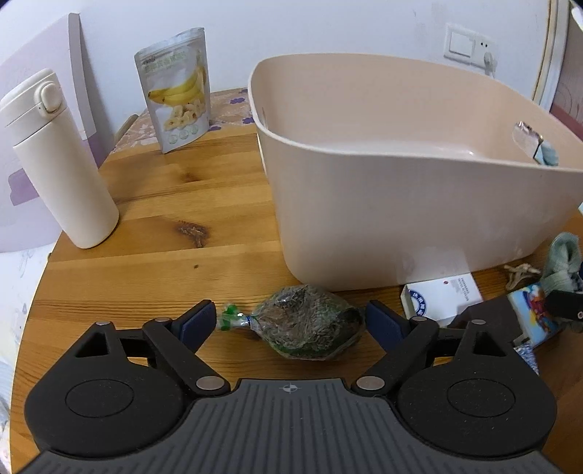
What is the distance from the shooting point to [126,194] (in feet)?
0.914

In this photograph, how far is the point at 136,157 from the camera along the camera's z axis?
0.334m

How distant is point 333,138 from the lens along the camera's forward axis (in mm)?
289

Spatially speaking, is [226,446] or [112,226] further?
[112,226]

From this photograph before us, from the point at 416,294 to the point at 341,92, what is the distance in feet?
0.684

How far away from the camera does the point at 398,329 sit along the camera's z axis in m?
0.101

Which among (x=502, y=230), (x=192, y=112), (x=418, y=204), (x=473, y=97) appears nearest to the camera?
(x=418, y=204)

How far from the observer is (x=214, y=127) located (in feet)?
1.208

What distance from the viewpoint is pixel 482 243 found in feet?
0.459

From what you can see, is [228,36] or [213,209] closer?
[213,209]

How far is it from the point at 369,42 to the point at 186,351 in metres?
0.597

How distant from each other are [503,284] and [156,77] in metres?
0.420

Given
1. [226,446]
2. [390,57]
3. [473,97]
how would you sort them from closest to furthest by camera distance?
[226,446], [390,57], [473,97]

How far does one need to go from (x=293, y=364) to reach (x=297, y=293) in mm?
45

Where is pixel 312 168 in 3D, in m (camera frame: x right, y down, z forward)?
(0.008, -0.026, 0.098)

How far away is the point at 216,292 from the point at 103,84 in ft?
1.851

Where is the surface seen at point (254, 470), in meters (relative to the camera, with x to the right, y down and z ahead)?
(-0.006, 0.041, 0.035)

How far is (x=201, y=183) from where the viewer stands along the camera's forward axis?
0.279m

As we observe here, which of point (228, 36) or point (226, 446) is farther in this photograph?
point (228, 36)

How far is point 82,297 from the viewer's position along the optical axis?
188mm

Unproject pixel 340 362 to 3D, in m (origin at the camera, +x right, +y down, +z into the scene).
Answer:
(0.031, 0.076, 0.154)

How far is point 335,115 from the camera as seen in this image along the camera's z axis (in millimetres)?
268

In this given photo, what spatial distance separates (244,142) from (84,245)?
228mm
